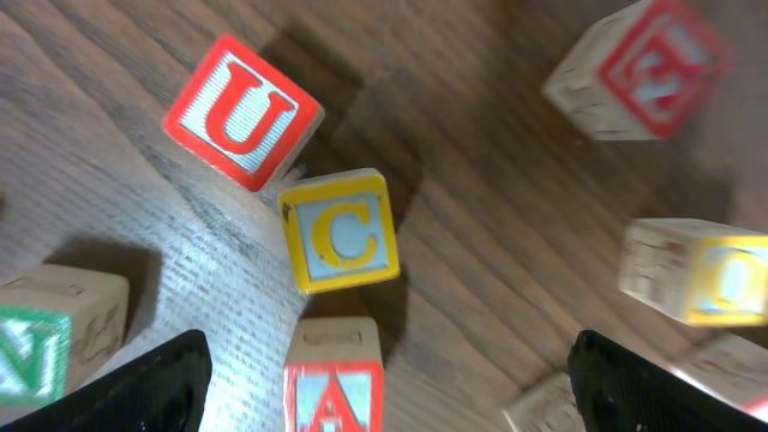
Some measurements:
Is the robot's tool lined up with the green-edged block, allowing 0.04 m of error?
no
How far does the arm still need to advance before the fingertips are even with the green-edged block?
around 0.009 m
